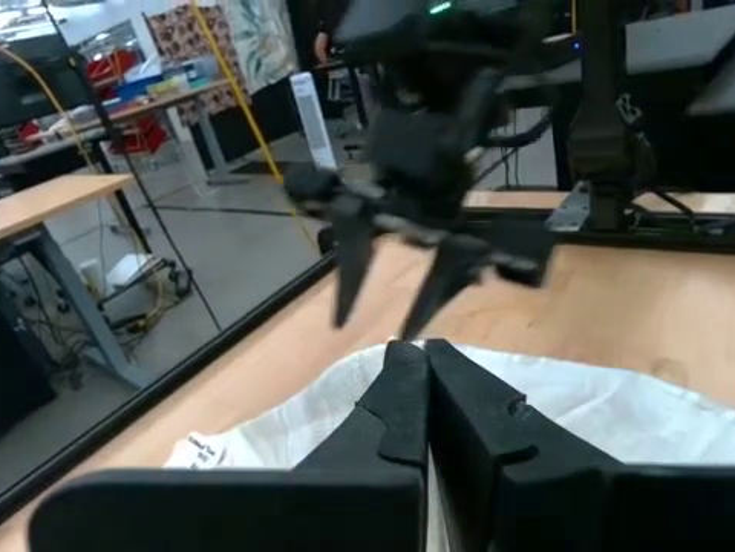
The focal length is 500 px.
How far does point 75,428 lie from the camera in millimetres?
2247

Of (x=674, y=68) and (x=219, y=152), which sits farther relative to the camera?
(x=219, y=152)

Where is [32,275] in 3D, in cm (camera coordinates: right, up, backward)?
(-186.7, 0.4, -276.8)

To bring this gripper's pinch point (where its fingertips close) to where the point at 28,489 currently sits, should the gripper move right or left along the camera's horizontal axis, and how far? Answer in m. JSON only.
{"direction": "left", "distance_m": 0.347}

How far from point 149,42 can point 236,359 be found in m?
5.168

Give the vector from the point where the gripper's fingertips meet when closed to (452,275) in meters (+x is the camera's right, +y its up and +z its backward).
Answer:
(0.043, 0.021, -0.207)

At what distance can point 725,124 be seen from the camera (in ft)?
2.820

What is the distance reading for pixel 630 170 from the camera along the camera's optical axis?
0.593 meters

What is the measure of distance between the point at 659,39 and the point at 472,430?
1.291m

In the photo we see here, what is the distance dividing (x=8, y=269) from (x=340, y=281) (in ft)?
10.181

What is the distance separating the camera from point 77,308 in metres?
2.353

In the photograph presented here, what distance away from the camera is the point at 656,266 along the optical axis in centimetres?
58.6

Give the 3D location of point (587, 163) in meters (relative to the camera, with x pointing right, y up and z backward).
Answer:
(0.264, 0.135, -0.592)

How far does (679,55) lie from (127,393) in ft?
8.144

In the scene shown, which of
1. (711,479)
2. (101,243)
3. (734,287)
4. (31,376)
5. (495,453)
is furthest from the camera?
(101,243)

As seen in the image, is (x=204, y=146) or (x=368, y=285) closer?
(x=368, y=285)

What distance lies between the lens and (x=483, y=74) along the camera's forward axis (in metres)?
0.330

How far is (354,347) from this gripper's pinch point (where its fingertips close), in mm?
481

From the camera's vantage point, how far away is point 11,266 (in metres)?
2.757

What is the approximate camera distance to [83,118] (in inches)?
128.10

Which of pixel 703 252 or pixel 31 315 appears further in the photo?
pixel 31 315

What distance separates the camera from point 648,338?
0.478 metres

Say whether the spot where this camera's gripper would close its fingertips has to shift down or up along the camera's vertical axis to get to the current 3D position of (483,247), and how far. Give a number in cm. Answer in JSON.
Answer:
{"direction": "up", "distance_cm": 3.8}

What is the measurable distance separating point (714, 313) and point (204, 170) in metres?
5.278

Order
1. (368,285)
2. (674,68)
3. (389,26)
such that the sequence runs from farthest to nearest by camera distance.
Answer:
1. (674,68)
2. (368,285)
3. (389,26)

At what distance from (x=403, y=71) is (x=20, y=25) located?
4.334 meters

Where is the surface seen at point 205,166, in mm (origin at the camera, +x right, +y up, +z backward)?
(-1736, 1178, -5364)
